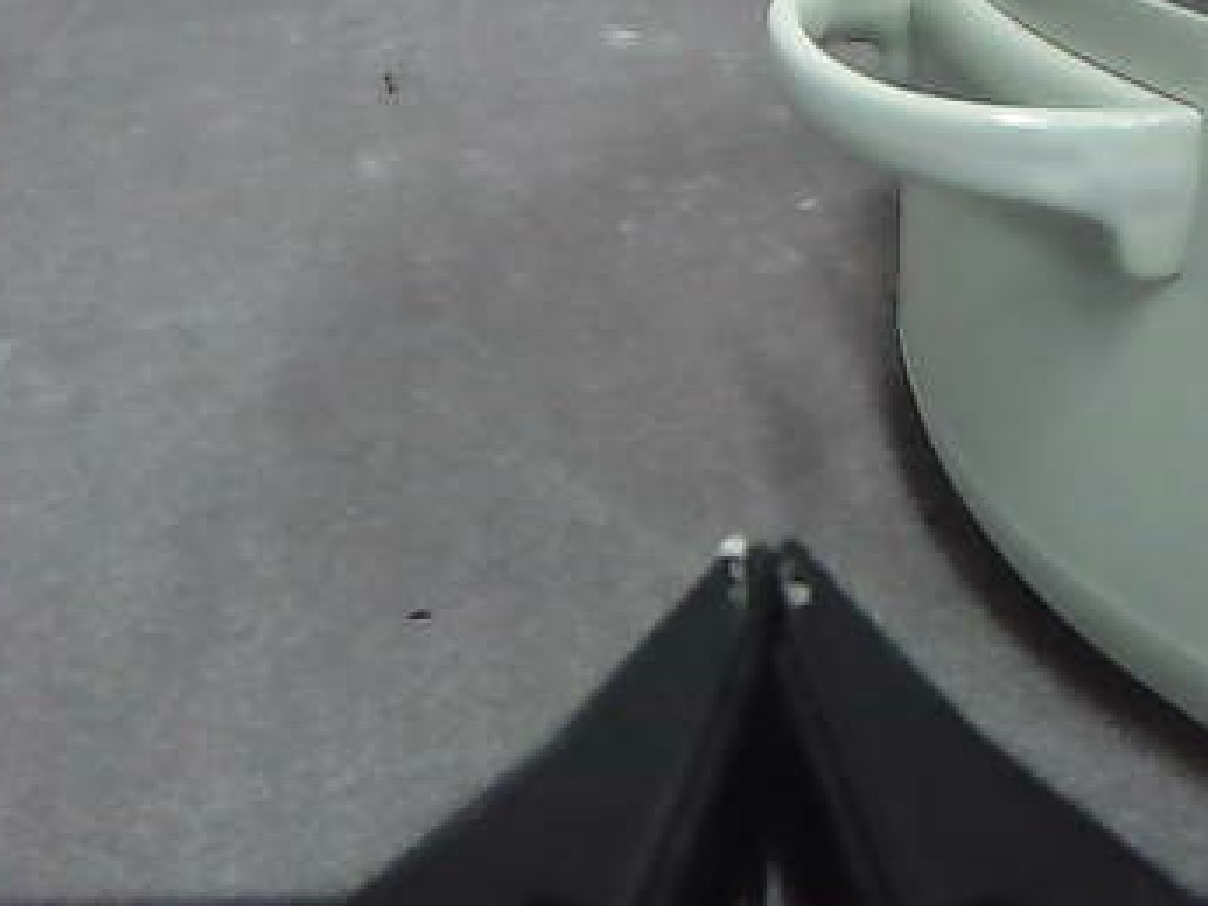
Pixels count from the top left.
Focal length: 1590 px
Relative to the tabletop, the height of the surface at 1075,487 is 5 cm.
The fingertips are 12 cm off the tabletop.
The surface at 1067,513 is 4 cm above the tabletop.
